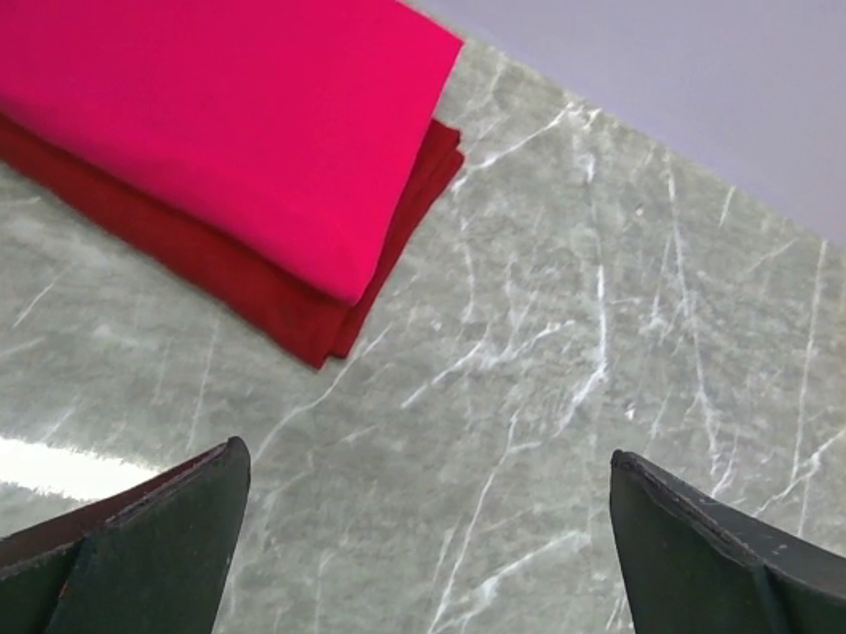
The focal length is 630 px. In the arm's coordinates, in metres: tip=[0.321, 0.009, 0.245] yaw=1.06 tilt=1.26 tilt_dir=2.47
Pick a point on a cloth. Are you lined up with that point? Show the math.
Cloth: at (272, 118)
Where the gripper would land, going straight down: (250, 540)
Offset right in the picture ≈ -0.027 m (measured in the arm's xy plane; from this camera angle, the point appears right of the landing spot)
Offset up in the picture ≈ 0.229 m
Picture right, in the arm's axes = (cos(yaw), sin(yaw)) = (cos(1.06), sin(1.06)) = (0.489, 0.872)
Picture up, in the arm's axes = (-sin(yaw), cos(yaw)) = (-0.872, 0.489)
Move = offset right × picture right + offset up × picture up = -0.027 × (0.489, 0.872) + 0.229 × (-0.872, 0.489) = (-0.213, 0.088) m
Target = tip + move = (0.321, 0.009) + (-0.213, 0.088) = (0.108, 0.097) m
Length of the move = √((-0.213)² + 0.088²) = 0.230 m
Lined up (within 0.02 m)? 0.230 ≥ 0.02, so no
